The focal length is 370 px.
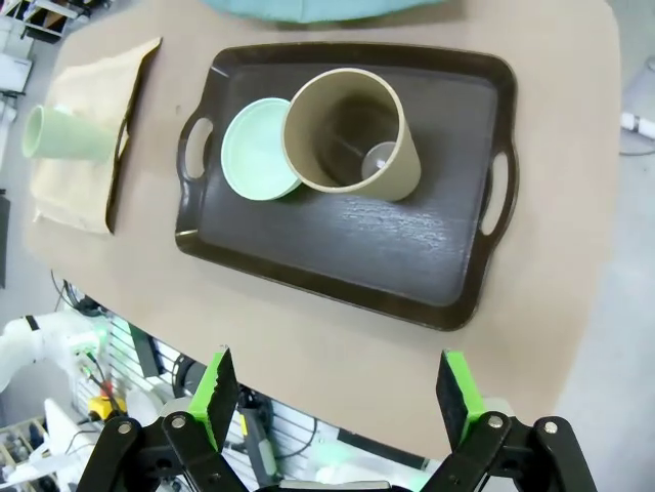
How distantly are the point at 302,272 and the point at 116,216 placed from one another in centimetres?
37.7

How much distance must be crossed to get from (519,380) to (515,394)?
0.02 meters

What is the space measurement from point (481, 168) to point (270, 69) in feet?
0.95

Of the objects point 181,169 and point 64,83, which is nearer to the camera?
point 181,169

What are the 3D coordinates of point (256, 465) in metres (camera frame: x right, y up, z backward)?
(-0.139, -0.386, -0.595)

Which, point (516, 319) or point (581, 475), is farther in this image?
point (516, 319)

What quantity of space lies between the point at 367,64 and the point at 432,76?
76mm

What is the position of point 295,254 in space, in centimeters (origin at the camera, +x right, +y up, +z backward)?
(-4.3, 0.0, -43.1)

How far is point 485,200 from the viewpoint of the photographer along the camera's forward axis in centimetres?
35.1

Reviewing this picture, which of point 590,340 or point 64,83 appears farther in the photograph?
point 590,340

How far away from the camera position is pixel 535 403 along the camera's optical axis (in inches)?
13.15

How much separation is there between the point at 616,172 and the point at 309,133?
12.23 inches

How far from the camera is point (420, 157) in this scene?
1.221 ft

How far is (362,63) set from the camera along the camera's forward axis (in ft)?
1.27

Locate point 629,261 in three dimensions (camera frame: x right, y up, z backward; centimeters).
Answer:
(92.2, -2.3, -88.8)

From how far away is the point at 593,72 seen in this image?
0.30 metres

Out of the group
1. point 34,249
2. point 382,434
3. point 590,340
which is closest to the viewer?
point 382,434

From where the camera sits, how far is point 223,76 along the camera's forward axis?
45.7 centimetres

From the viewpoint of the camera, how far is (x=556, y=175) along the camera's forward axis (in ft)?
1.06

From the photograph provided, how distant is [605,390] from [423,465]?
0.84m

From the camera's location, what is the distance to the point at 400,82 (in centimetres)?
37.6

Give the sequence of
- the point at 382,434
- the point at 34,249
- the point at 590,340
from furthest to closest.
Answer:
the point at 590,340 → the point at 34,249 → the point at 382,434

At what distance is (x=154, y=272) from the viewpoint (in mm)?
529
